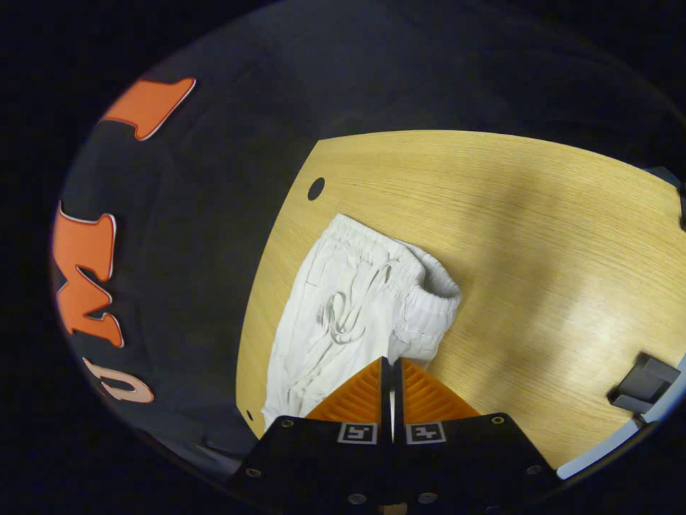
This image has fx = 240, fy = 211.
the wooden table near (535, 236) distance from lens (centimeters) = 14.8
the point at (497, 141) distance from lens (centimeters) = 19.3
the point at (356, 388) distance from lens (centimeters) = 10.0
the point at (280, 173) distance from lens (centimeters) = 54.2
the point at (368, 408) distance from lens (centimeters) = 8.1
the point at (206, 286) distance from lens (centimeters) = 53.4
